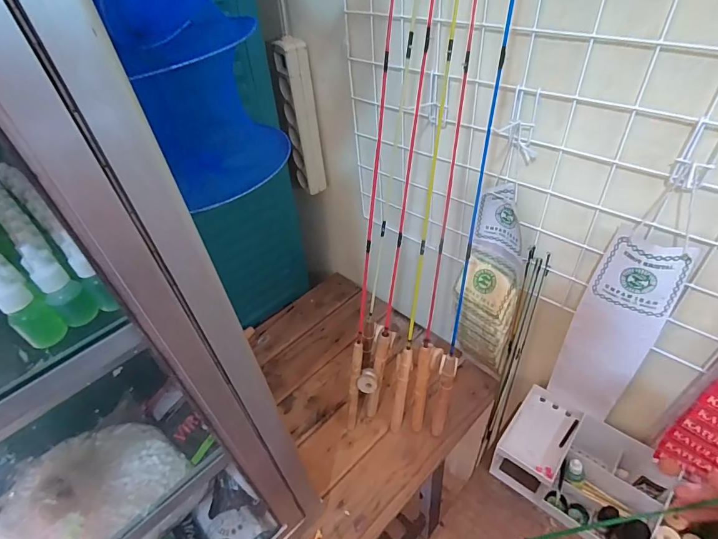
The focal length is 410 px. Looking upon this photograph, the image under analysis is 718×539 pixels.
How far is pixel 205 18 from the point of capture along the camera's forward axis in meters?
0.41

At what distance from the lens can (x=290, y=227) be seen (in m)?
0.86

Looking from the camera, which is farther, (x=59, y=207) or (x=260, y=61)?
(x=260, y=61)

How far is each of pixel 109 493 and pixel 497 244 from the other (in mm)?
604

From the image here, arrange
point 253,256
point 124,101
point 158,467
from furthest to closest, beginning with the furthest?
1. point 253,256
2. point 158,467
3. point 124,101

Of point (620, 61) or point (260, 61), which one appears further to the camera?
point (260, 61)

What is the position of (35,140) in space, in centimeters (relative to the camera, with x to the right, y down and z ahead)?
(-16.2, -6.4, 20.6)

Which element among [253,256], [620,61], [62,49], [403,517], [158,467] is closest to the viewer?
[62,49]

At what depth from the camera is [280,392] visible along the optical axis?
77.3 centimetres

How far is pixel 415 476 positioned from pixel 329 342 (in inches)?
11.91

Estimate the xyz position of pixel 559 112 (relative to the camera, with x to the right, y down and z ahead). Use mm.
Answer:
(225, -176, 465)

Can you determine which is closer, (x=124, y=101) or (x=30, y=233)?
(x=124, y=101)

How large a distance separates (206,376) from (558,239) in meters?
0.47

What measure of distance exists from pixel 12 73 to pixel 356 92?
1.754 ft

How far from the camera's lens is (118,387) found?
70.3 centimetres

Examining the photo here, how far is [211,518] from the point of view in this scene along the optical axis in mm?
557

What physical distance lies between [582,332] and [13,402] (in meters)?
0.61

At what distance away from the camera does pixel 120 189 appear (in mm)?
239

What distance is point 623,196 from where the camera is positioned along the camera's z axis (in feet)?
1.55

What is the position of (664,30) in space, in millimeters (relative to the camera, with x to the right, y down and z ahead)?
(275, -215, 373)

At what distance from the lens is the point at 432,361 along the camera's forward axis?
0.63m

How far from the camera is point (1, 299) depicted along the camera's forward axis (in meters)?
0.26

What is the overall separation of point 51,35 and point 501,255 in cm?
56.3
